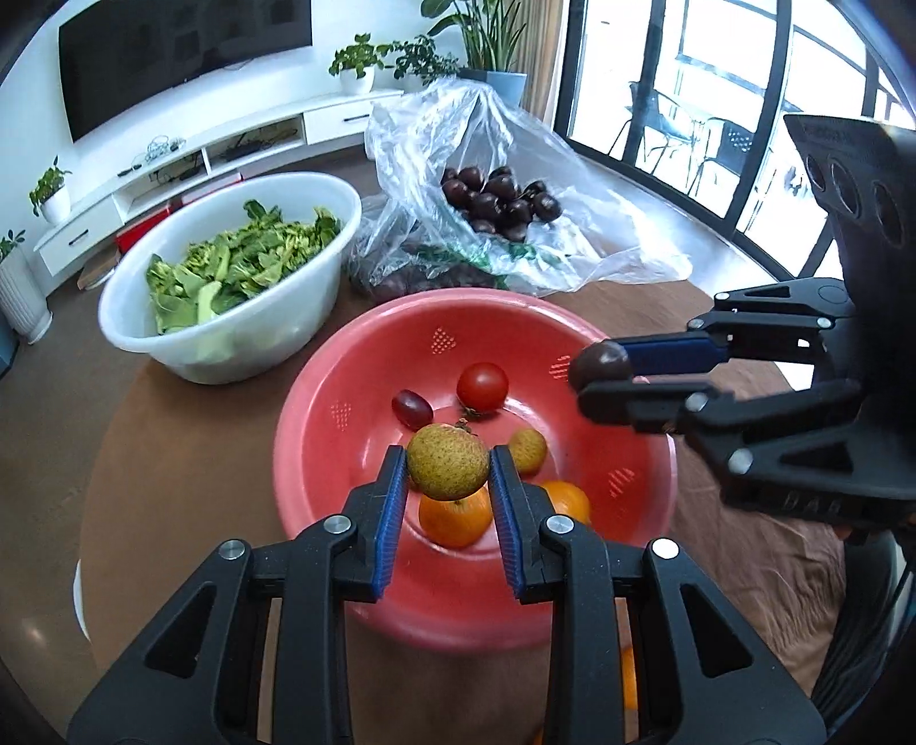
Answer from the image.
Dragging both straight at the camera, does the round red tomato @ [481, 384] reach it before the yellow-green speckled fruit @ [446, 461]?
(A) no
(B) yes
=> A
Of the yellow-green speckled fruit @ [446, 461] and the round red tomato @ [481, 384], is the yellow-green speckled fruit @ [446, 461] the one that isn't nearer the camera?
(A) no
(B) yes
=> A
